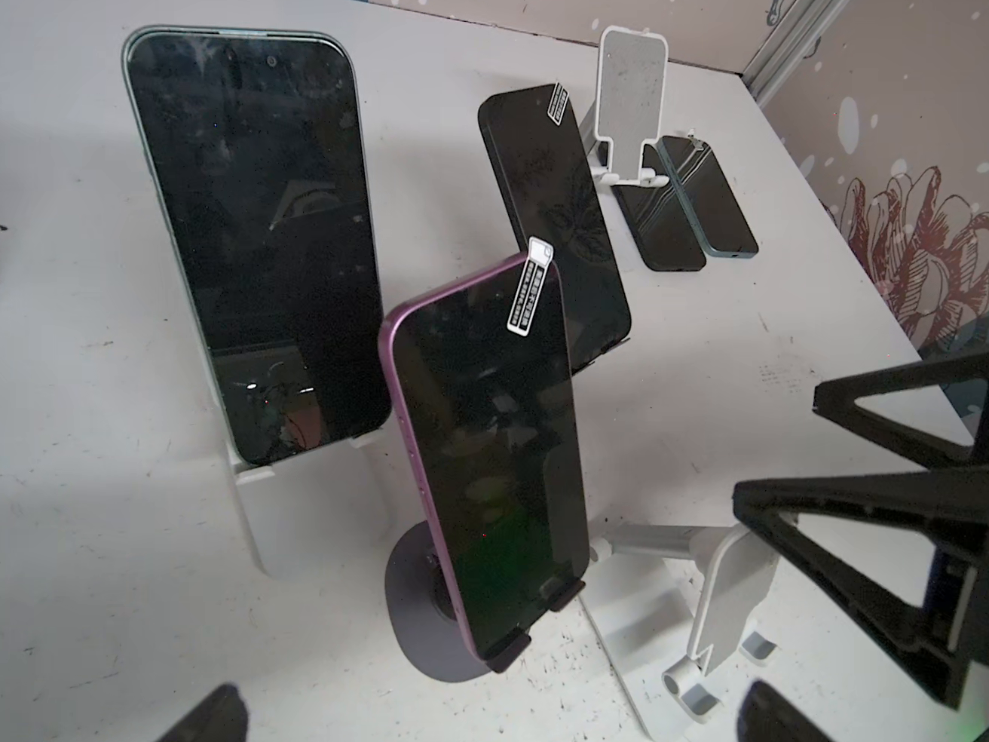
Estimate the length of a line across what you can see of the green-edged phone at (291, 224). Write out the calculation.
Physical size ≈ 7.0 cm
Edge pixels: (177, 255), (368, 204)
Size in the image = √((368 - 177)² + (255 - 204)²) = 198 px
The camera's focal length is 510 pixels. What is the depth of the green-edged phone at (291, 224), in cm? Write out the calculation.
Distance from the camera = focal length × physical size / size in the image = 510 × 7.0 / 198 = 18.0 cm
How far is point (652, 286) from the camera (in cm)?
45.3
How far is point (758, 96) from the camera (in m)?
0.750
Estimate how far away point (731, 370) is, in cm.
44.1
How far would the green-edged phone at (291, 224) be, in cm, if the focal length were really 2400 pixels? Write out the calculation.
Distance from the camera = focal length × physical size / size in the image = 2400 × 7.0 / 198 = 84.8 cm
